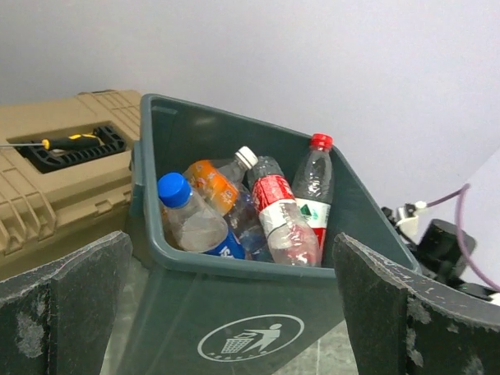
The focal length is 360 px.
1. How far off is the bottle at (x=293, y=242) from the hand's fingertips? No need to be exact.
12 inches
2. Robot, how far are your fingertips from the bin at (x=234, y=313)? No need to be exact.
9 inches
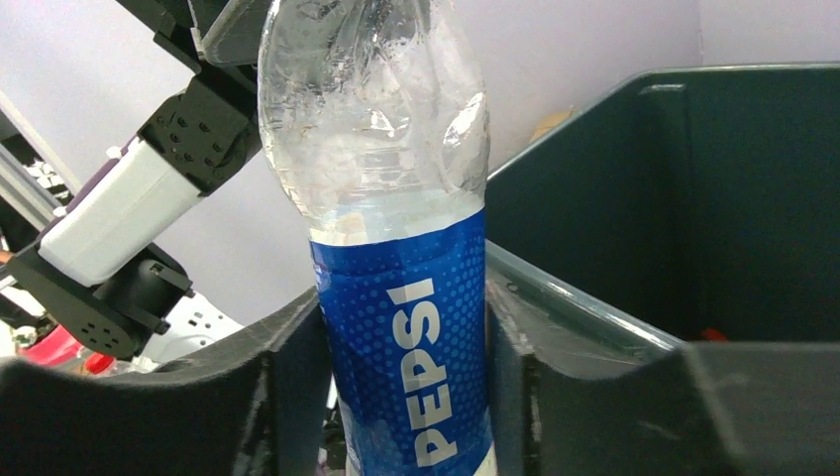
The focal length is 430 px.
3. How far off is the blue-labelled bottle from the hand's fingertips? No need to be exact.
3 inches
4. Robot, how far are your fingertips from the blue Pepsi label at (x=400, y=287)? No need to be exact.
2 inches
